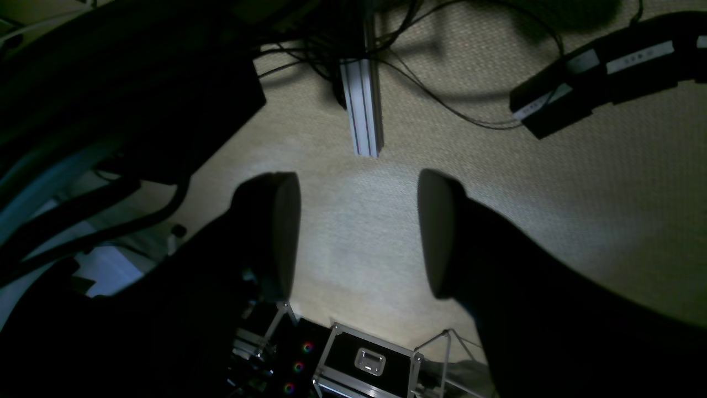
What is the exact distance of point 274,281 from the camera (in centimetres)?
8.8

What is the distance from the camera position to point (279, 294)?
9.1 centimetres
